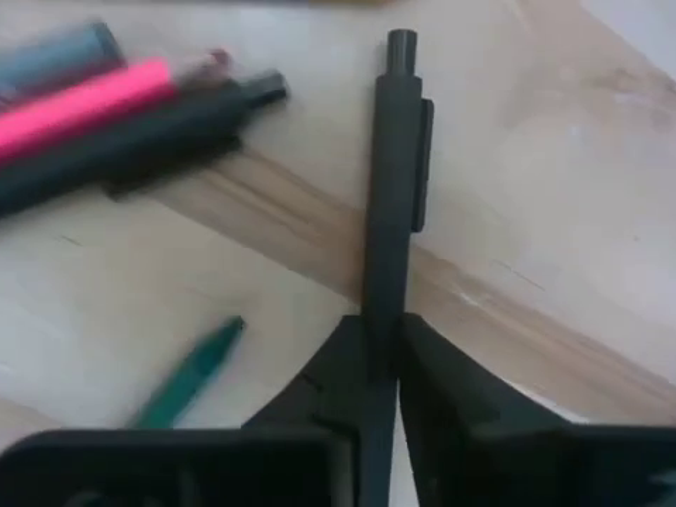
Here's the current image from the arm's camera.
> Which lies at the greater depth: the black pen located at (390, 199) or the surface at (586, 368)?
surface at (586, 368)
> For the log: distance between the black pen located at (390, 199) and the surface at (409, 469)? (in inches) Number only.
2.9
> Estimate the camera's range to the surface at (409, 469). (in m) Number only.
0.120
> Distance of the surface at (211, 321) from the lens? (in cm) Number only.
10.3
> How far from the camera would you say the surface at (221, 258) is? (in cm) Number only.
10.0
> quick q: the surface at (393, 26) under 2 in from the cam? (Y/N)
N.
